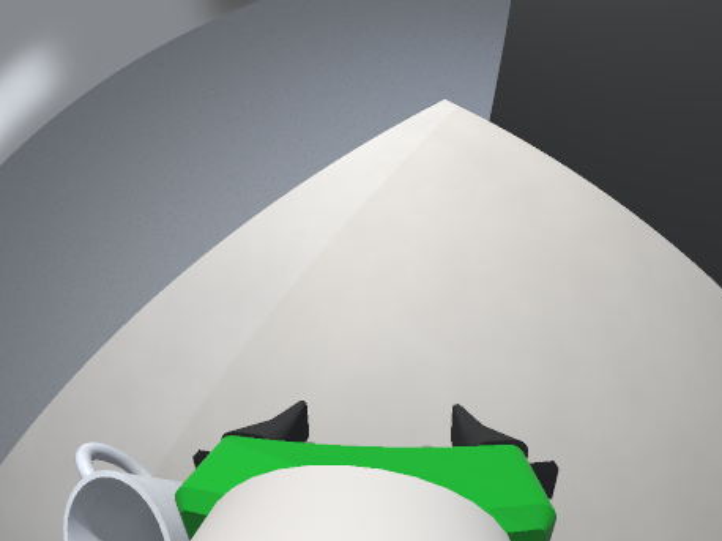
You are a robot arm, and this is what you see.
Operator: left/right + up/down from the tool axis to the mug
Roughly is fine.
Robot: 14cm to the left and 7cm down
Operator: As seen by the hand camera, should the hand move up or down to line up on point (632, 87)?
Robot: up
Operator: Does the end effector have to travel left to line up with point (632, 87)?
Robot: no
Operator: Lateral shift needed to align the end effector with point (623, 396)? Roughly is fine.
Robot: 16cm to the right
